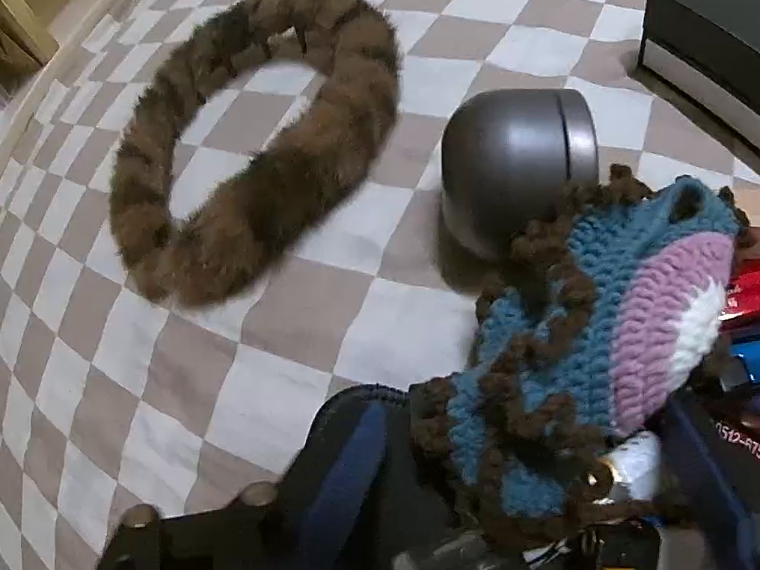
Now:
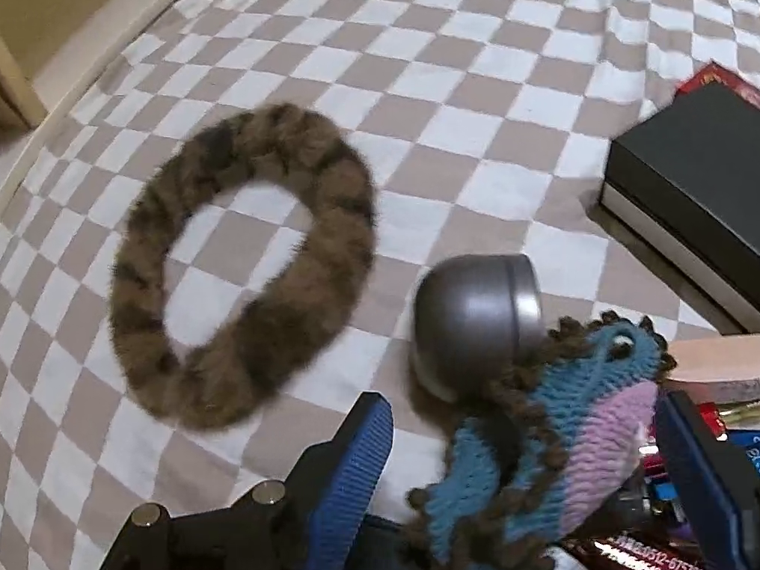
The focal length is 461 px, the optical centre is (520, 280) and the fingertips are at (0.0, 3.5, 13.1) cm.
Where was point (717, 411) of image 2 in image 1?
out of view
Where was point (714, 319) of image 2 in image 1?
out of view
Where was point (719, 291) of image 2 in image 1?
out of view
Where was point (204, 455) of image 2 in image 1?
[201, 334]
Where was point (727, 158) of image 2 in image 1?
out of view
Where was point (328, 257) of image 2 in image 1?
[344, 100]
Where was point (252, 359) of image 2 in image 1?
[255, 210]
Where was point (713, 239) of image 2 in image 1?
out of view
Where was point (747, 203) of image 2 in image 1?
out of view
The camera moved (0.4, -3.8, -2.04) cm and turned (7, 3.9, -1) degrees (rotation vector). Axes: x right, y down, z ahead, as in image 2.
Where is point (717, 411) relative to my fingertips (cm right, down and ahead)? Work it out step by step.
In image 1: out of view, so can't triangulate
Estimated depth ≈ 16.9 cm
Right of the camera ≈ 8.0 cm
Down from the camera ≈ 5.3 cm
From the fingertips = (right, down, depth) - fingertips = (8.0, 5.3, 16.9) - (0.0, 3.5, 13.1) = (8.0, 1.8, 3.8) cm
Between the fingers? no
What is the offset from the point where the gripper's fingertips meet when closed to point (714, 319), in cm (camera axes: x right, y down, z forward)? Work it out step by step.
In image 1: out of view, so can't triangulate
Estimated depth ≈ 20.1 cm
Right of the camera ≈ 9.1 cm
Down from the camera ≈ 1.8 cm
From the fingertips = (right, down, depth) - fingertips = (9.1, 1.8, 20.1) - (0.0, 3.5, 13.1) = (9.1, -1.7, 7.0) cm
Between the fingers? no
